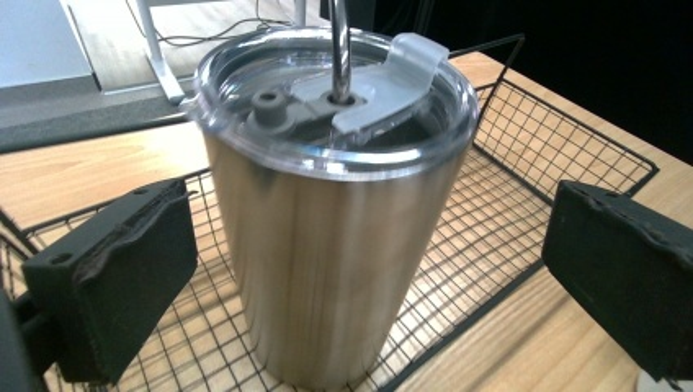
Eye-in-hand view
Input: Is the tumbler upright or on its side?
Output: The tumbler is standing upright.
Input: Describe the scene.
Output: A stainless steel tumbler with a clear lid and a metal straw stands in a black wire basket on a light wooden table. Two dark gripper fingers are on either side of it. In the background there are white furniture legs and some cables on the floor.
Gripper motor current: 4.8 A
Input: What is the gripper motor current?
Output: 4.8 A
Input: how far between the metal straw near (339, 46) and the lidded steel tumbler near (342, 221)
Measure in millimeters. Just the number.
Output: 55
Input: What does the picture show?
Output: A robot gripper's dark fingers are on either side of a steel tumbler with a straw, which stands in a black wire basket.
